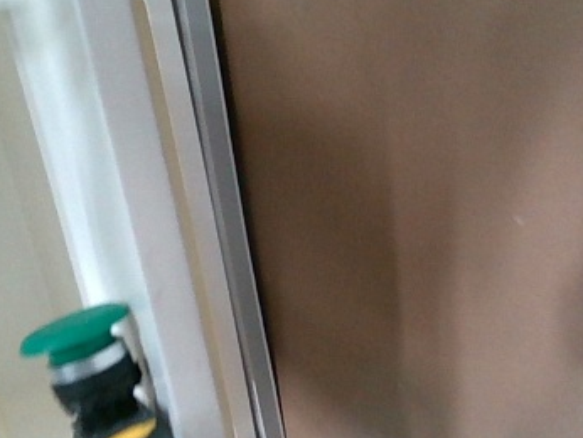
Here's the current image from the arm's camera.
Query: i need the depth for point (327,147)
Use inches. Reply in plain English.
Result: Estimated at 10.0 in.
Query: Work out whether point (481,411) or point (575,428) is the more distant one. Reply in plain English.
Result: Point (481,411), by depth.
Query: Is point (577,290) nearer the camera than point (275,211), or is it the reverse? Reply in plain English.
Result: I'd say point (577,290).
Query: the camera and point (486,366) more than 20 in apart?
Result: no
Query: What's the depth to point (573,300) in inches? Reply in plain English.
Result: 6.5 in.
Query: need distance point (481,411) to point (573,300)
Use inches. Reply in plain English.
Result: Around 2.4 in, point to point.
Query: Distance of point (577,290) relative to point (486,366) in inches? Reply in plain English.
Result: I'd say 1.9 in.
